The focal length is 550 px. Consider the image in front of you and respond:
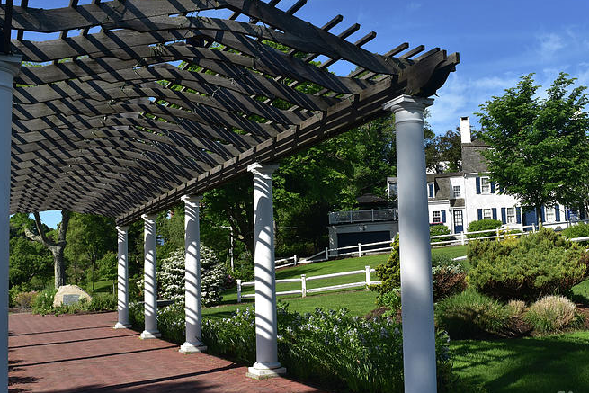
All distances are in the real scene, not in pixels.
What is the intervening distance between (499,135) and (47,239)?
28245mm

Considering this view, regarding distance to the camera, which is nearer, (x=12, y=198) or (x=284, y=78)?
(x=284, y=78)

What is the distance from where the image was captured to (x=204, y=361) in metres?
11.1

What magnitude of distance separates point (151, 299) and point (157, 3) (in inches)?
430

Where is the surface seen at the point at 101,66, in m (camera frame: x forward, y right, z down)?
(6.45, -2.22, -1.48)

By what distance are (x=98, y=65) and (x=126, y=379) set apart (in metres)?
5.75

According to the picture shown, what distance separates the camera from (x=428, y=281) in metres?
5.94

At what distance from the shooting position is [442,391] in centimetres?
613

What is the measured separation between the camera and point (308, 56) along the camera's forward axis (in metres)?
6.77

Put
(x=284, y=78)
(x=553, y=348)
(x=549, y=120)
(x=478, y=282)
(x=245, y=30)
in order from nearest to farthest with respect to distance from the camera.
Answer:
(x=245, y=30)
(x=284, y=78)
(x=553, y=348)
(x=478, y=282)
(x=549, y=120)

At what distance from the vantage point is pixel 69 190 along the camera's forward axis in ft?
48.9

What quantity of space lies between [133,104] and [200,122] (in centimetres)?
98

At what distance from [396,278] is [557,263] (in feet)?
13.6

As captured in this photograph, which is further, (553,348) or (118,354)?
(118,354)

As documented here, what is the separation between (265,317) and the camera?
30.2 feet

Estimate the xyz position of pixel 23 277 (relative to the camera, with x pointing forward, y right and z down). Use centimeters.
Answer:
(4399, -2130, 639)

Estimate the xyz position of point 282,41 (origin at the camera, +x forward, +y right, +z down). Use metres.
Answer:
(5.77, -0.12, -1.60)

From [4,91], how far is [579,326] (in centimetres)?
1011

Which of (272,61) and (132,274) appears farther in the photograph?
(132,274)

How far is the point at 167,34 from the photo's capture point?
5.85 metres

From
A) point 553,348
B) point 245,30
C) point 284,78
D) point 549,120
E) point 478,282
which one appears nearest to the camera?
point 245,30

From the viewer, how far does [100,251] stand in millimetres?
47306

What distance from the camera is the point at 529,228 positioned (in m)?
37.5
